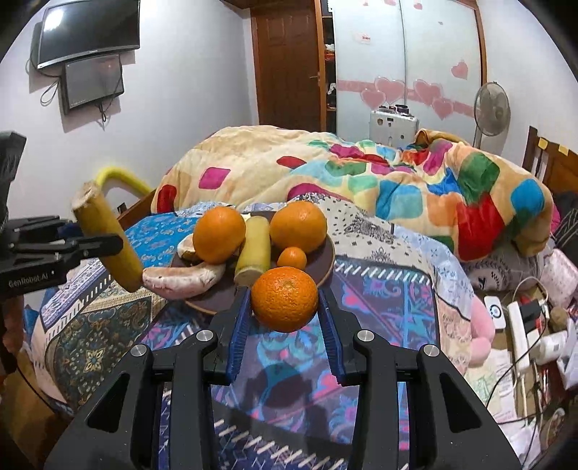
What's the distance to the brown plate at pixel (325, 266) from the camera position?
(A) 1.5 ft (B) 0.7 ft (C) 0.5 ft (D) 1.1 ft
B
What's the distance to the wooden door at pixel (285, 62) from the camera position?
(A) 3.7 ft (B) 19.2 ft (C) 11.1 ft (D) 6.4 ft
D
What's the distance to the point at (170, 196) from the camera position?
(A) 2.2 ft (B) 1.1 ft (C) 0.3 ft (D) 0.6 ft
A
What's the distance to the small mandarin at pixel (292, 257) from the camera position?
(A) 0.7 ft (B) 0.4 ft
A
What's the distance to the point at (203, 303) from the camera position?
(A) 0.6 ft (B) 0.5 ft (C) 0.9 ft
A
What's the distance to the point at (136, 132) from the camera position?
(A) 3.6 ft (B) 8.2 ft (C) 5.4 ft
A
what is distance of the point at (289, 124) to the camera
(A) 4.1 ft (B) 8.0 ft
B
